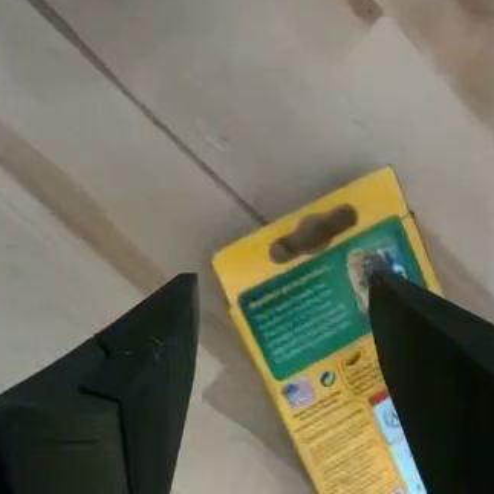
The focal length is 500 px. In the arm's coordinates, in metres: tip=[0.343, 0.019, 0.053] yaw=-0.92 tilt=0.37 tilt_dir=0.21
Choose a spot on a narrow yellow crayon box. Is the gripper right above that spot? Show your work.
Narrow yellow crayon box: pixel (297, 289)
Spot straight below the gripper: (250, 264)
Gap right in the picture ≈ 0.017 m
Gap up in the picture ≈ -0.009 m
Picture right, in the arm's axes = (cos(yaw), sin(yaw)) = (cos(-0.92), sin(-0.92)) = (0.606, -0.796)
Picture up, in the arm's axes = (-sin(yaw), cos(yaw)) = (0.796, 0.606)
Move = gap right × picture right + gap up × picture up = 0.017 × (0.606, -0.796) + (-0.009) × (0.796, 0.606) = (0.003, -0.019) m
Target = tip + move = (0.343, 0.019) + (0.003, -0.019) = (0.346, 0.000) m
Length of the move = √(0.003² + (-0.019)²) = 0.019 m
Lined up (within 0.02 m)? 0.019 < 0.02, so yes
